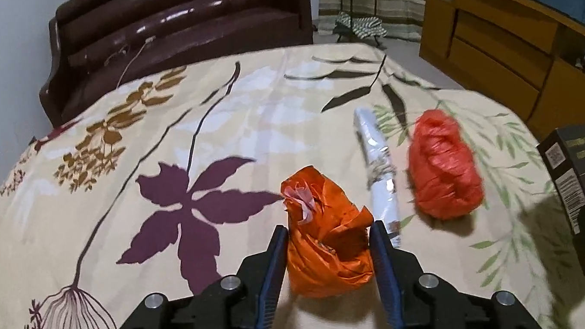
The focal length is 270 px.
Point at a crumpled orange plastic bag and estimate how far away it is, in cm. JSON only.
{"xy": [329, 248], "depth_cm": 10.2}
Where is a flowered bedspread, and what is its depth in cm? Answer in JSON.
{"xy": [161, 127], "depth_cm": 24.0}
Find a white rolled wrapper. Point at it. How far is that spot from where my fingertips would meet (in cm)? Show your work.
Where the fingertips would meet: pixel (328, 235), depth ≈ 13.1 cm
White rolled wrapper: pixel (379, 162), depth ≈ 17.9 cm
Ahead = object depth - fingertip depth = 17.9 - 13.1 = 4.8 cm
Right of the fingertips ≈ 3.4 cm
Down from the fingertips ≈ -3.8 cm
Total distance = sqrt(ahead^2 + right^2 + down^2) = sqrt(4.8^2 + 3.4^2 + (-3.8)^2) = 7.0 cm
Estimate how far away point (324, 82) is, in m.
0.311
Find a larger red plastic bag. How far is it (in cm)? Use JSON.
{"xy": [445, 170], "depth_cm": 14.1}
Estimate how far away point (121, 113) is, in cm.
28.7
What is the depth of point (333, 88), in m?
0.300
